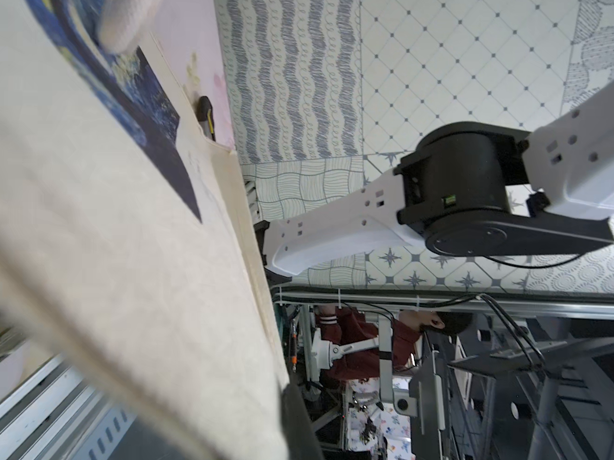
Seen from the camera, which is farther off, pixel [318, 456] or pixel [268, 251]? Pixel [268, 251].
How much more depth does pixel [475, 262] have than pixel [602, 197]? 50.9 cm.
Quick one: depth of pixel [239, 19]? 63.8 cm.
